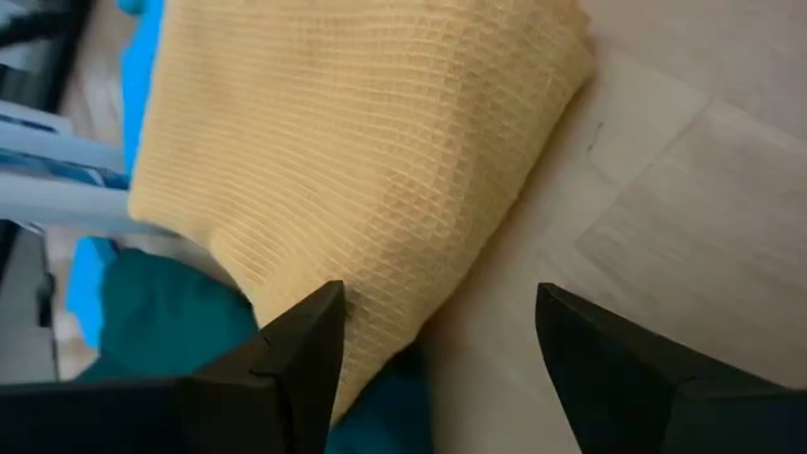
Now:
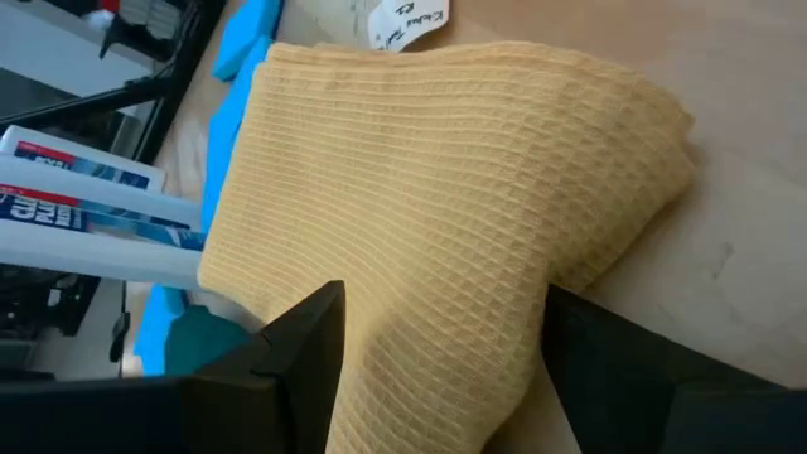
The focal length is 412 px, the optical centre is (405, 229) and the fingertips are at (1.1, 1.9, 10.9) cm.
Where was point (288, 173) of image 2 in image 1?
[214, 94]
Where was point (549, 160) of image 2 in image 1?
[471, 65]
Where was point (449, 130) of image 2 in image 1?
[377, 39]
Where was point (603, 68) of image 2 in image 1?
out of view
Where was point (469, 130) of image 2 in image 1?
[396, 39]
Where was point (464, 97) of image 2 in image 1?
[388, 6]
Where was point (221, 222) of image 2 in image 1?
[148, 151]
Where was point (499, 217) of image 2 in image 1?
[433, 121]
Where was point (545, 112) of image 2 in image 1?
[464, 19]
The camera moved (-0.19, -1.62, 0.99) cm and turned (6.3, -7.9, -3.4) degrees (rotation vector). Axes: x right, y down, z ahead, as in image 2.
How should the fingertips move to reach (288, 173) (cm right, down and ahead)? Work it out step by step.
Match in image 1: (214, 94)
Lens distortion: small
Corrected for the turn = (214, 94) rotated by (-6.3, 7.9, 3.4) degrees = (290, 139)
Disparity in y = 139 - 173 = -34 px
Pixels from centre = 139 - 229 = -90 px
Depth = (focal length * move down - pixels from centre * move ahead) / disparity = (412 * (-1.62) - (-90) * 0.99) / (-34) = (-667.44 - (-89.1)) / (-34) = -578.34 / (-34) = 17.0 cm
Right of the camera = (x - centre x) * depth / focal length = (288 - 405) * 17.0 / 412 = -4.8 cm
Down from the camera = (y - centre y) * depth / focal length = (173 - 229) * 17.0 / 412 = -2.3 cm
From the fingertips = (right, down, depth) - fingertips = (-4.8, -2.3, 17.0) - (1.1, 1.9, 10.9) = (-5.9, -4.2, 6.1) cm
Would closing now pinch that exact spot? no
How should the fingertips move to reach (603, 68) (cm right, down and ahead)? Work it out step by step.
Match in image 1: out of view, so can't triangulate
Depth: about 9.0 cm
Right of the camera = (x - centre x) * depth / focal length = (603 - 405) * 9.0 / 412 = 4.3 cm
Down from the camera = (y - centre y) * depth / focal length = (68 - 229) * 9.0 / 412 = -3.5 cm
From the fingertips = (right, down, depth) - fingertips = (4.3, -3.5, 9.0) - (1.1, 1.9, 10.9) = (3.2, -5.4, -1.9) cm
Would closing now pinch that exact spot? no
